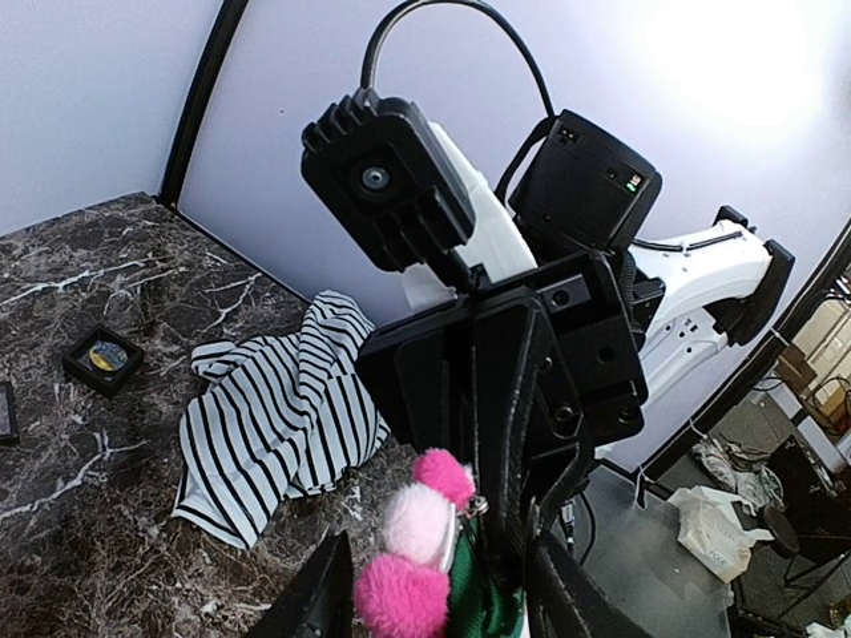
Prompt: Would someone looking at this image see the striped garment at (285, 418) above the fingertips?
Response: yes

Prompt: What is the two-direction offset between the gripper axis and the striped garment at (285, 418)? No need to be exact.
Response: left by 15 cm; down by 20 cm

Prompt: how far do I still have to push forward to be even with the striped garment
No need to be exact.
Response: 31 cm

